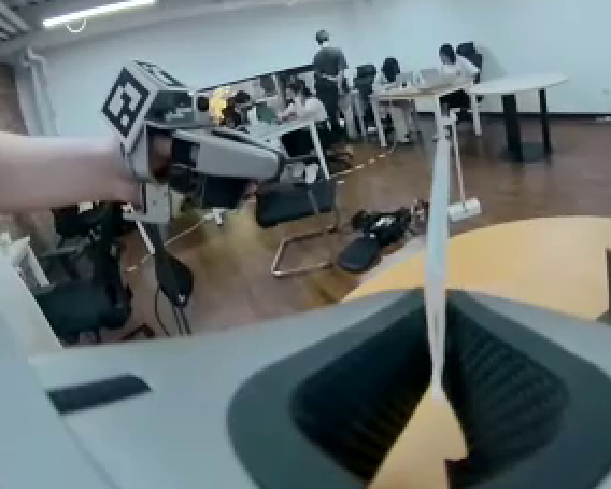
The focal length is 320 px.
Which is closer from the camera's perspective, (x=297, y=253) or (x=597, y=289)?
(x=597, y=289)

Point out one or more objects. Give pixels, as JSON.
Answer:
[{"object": "thin white card", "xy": [437, 210]}]

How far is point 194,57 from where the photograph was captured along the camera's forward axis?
4.663 metres

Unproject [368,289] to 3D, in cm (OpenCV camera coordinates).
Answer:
(14.8, 11.3, 81.8)

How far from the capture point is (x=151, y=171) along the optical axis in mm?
328

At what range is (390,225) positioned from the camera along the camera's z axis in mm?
2365

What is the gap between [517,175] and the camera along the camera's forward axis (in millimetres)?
2352

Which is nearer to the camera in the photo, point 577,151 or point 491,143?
point 577,151

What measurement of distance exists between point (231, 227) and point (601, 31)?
4.531 metres

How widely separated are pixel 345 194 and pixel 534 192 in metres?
1.871

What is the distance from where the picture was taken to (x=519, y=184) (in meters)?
2.229

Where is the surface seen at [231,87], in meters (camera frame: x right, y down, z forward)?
(-1.334, -2.397, 5.062)

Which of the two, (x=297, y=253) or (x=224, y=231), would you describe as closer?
(x=297, y=253)

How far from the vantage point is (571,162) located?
6.977 feet

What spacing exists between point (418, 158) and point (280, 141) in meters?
1.701

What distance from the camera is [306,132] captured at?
385.1cm

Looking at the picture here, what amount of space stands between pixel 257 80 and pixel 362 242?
4.042m

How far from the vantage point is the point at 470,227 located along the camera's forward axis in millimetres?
2085
